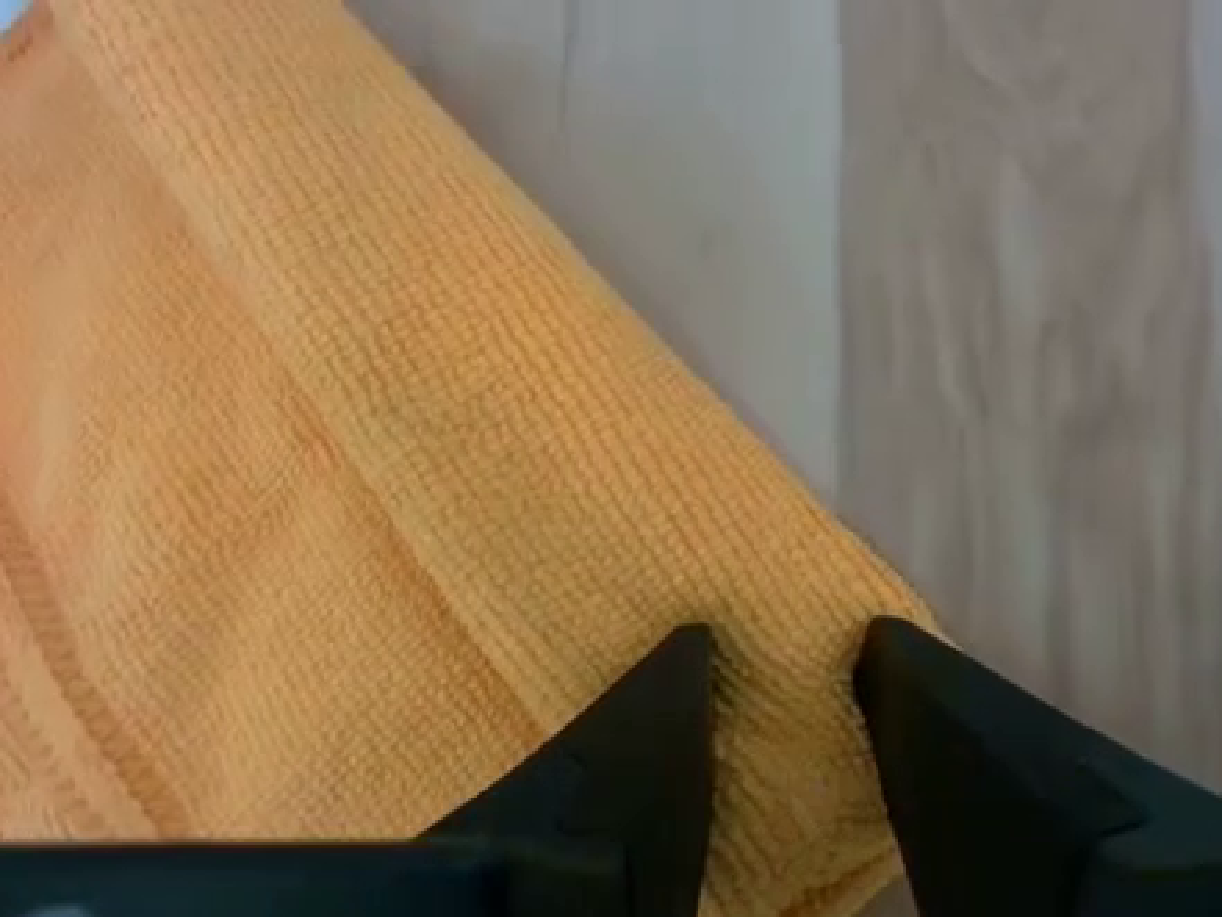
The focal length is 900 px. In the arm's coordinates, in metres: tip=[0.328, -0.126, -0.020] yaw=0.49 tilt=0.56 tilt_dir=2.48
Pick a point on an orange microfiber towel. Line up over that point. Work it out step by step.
Orange microfiber towel: at (284, 480)
Spot straight below the gripper: (789, 664)
Error right in the picture ≈ -0.061 m
Error up in the picture ≈ 0.022 m
Picture right, in the arm's axes = (cos(yaw), sin(yaw)) = (cos(0.49), sin(0.49)) = (0.882, 0.471)
Picture up, in the arm's axes = (-sin(yaw), cos(yaw)) = (-0.471, 0.882)
Move = error right · picture right + error up · picture up = -0.061 · (0.882, 0.471) + 0.022 · (-0.471, 0.882) = (-0.064, -0.009) m
Goal = tip + move = (0.328, -0.126) + (-0.064, -0.009) = (0.264, -0.135) m
Distance to move = √((-0.064)² + (-0.009)²) = 0.065 m
Lined up before moving (within 0.02 m)? 0.065 ≥ 0.02, so no
